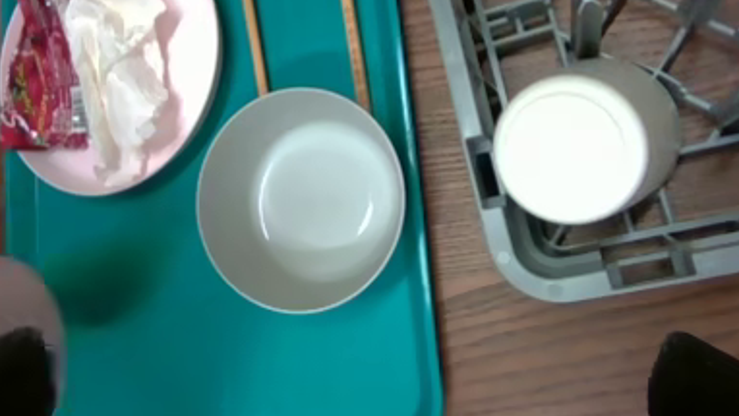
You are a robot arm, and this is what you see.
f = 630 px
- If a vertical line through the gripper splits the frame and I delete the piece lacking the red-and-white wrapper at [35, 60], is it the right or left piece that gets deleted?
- right
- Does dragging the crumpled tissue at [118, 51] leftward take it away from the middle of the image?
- yes
